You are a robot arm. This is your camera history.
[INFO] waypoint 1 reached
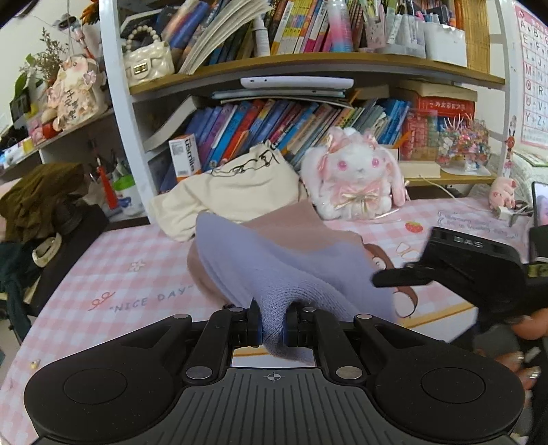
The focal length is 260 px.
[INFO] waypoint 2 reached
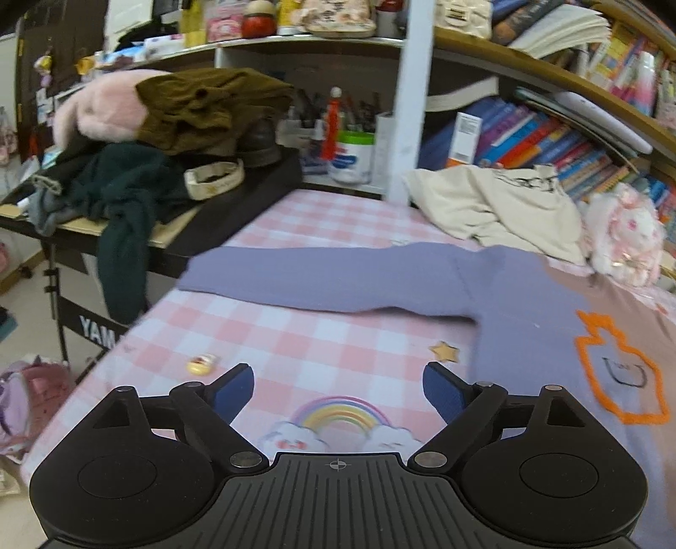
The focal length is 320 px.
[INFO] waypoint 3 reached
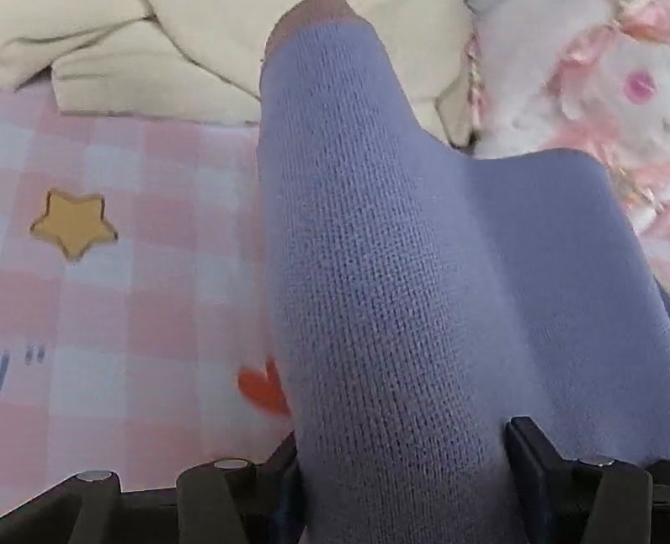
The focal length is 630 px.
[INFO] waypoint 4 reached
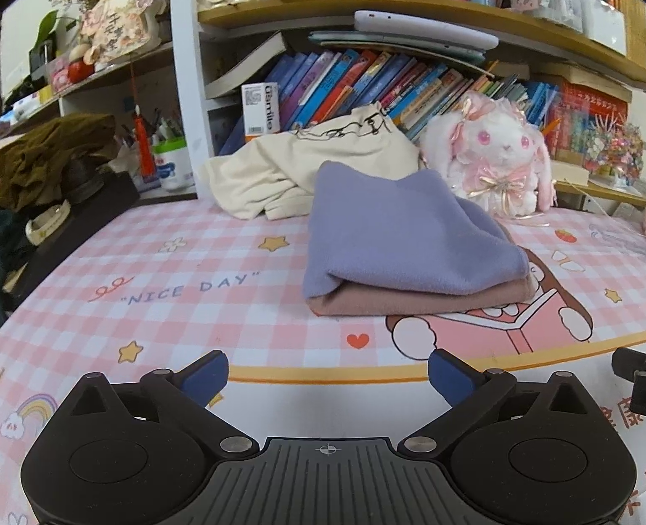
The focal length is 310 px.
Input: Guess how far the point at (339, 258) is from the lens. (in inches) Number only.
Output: 8.9
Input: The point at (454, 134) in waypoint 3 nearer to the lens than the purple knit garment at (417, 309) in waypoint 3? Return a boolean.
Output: false
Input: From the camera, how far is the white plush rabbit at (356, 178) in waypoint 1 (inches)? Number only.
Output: 17.5
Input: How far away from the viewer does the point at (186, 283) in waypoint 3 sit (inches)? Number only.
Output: 9.5
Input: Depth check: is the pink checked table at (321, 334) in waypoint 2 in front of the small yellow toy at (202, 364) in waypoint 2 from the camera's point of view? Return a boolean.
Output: false
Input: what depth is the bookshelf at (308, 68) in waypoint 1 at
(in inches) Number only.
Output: 18.7
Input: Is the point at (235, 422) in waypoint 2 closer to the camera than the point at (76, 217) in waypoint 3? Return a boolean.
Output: true
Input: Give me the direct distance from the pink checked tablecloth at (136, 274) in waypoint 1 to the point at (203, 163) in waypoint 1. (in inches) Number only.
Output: 12.1
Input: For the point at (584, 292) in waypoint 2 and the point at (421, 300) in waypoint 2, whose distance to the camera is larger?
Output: point at (584, 292) in waypoint 2
